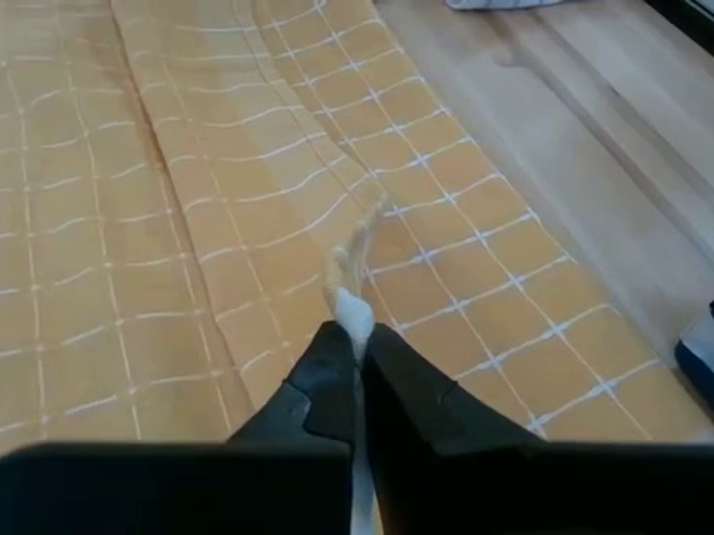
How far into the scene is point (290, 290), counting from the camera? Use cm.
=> 22.4 centimetres.
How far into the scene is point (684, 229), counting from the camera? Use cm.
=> 31.5 centimetres.
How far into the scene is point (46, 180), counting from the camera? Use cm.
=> 23.9 centimetres.
